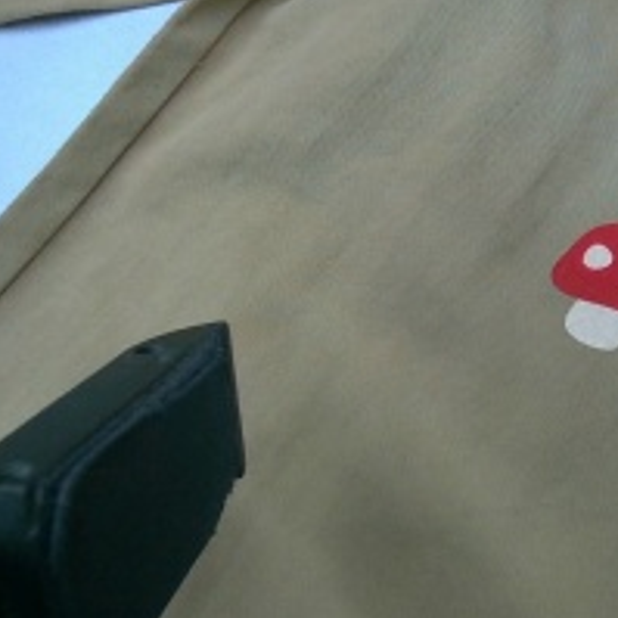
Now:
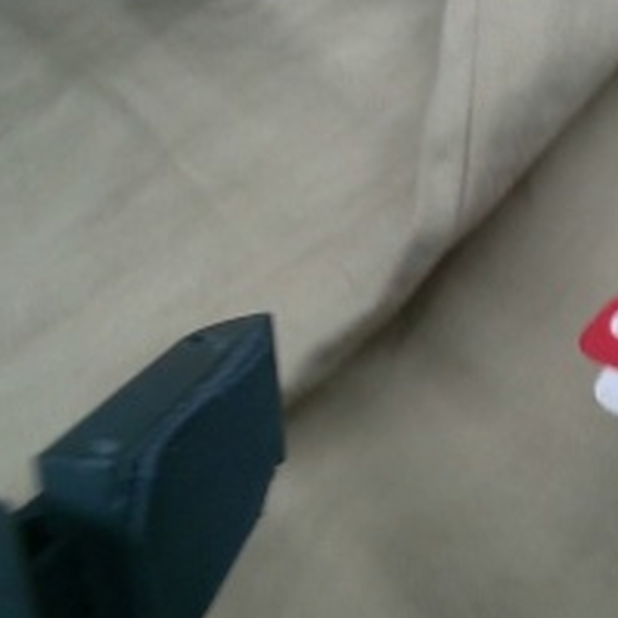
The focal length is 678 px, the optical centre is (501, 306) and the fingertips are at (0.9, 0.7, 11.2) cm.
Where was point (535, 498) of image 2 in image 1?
[501, 428]
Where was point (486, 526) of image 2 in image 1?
[449, 455]
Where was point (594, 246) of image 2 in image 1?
[569, 180]
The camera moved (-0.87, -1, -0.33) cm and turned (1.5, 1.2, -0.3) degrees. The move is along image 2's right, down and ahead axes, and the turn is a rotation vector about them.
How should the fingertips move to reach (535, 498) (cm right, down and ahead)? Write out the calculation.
Match in image 1: (501, 428)
Lens distortion: small
Corrected for the turn = (501, 428) rotated by (-1.5, -1.2, 0.3) degrees = (486, 446)
Shift in y = 446 − 498 = -52 px
Pixels from centre = 446 − 306 = 140 px
Depth = (focal length × move down − pixels from centre × move ahead) / shift = (678 × (-1) − 140 × (-0.33)) / (-52) = (-678 − (-46.2)) / (-52) = -631.8 / (-52) = 12.1 cm
Right of the camera = (x − centre x) × depth / focal length = (535 − 501) × 12.1 / 678 = 0.6 cm
Down from the camera = (y − centre y) × depth / focal length = (498 − 306) × 12.1 / 678 = 3.4 cm
Offset = (right, down, depth) − fingertips = (0.6, 3.4, 12.1) − (0.9, 0.7, 11.2) = (-0.3, 2.7, 0.9) cm
Is that point where the fingertips would close? no
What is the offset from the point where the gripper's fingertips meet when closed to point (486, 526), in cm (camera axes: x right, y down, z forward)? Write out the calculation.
Match in image 1: (449, 455)
Lens distortion: small
Corrected for the turn = (449, 455) rotated by (-1.5, -1.2, 0.3) degrees = (433, 474)
Shift in x = 433 − 486 = -53 px
Pixels from centre = 433 − 501 = -68 px
Depth = (focal length × move right − pixels from centre × move ahead) / shift = (678 × (-0.87) − (-68) × (-0.33)) / (-53) = (-589.86 − 22.44) / (-53) = -612.3 / (-53) = 11.6 cm
Right of the camera = (x − centre x) × depth / focal length = (486 − 501) × 11.6 / 678 = -0.3 cm
Down from the camera = (y − centre y) × depth / focal length = (526 − 306) × 11.6 / 678 = 3.8 cm
Offset = (right, down, depth) − fingertips = (-0.3, 3.8, 11.6) − (0.9, 0.7, 11.2) = (-1.2, 3.1, 0.4) cm
Is that point where the fingertips would close? no
